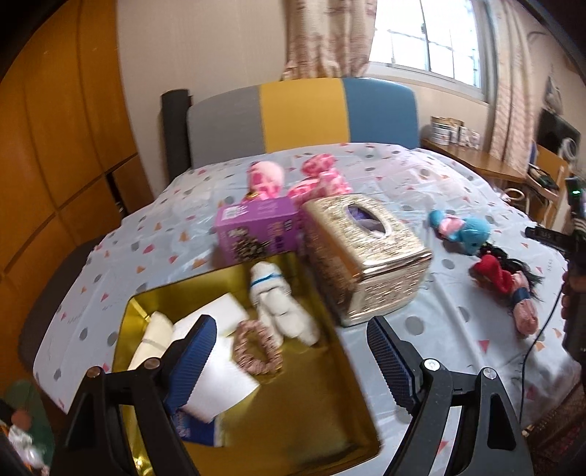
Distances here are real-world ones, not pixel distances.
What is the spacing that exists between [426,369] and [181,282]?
321mm

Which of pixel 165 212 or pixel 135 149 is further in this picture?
pixel 135 149

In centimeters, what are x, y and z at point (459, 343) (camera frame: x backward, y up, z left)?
(-22.7, -11.9, -22.9)

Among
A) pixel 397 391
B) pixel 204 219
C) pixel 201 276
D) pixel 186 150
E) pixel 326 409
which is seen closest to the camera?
pixel 397 391

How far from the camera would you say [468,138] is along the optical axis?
3.283 ft

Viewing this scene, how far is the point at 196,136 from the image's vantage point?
0.918 m

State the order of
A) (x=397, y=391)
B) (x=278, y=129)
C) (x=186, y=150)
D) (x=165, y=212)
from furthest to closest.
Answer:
(x=186, y=150)
(x=278, y=129)
(x=165, y=212)
(x=397, y=391)

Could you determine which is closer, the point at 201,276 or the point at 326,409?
the point at 326,409

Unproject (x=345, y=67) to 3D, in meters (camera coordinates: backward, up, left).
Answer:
(-0.824, 0.966, -0.276)

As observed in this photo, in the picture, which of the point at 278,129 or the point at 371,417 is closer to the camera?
the point at 371,417

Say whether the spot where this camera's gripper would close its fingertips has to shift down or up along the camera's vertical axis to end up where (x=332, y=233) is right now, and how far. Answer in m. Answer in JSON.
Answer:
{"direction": "up", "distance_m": 0.061}

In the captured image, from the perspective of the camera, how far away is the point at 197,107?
2.853 ft

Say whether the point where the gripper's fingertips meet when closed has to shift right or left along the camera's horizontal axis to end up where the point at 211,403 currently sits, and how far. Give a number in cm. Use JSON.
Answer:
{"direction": "left", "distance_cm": 8.0}

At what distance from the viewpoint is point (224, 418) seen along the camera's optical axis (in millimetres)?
196

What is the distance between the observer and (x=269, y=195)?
1.334ft

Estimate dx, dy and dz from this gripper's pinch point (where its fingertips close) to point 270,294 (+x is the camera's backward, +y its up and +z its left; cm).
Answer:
(-15.1, -1.4, 2.5)

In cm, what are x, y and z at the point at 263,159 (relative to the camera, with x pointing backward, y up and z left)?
(-76.2, 35.1, 10.2)

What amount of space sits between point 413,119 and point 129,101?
1.681 m

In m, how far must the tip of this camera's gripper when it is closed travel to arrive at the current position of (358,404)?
0.133

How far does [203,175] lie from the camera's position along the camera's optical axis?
80.4 centimetres

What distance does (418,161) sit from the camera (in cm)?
61.2

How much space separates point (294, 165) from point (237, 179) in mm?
193

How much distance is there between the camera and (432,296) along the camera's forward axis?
29.8 cm

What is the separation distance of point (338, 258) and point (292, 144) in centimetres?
83.7

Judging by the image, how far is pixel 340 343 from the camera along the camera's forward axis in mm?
211

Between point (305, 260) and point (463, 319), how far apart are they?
27.9 cm

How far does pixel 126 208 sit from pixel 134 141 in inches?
19.14
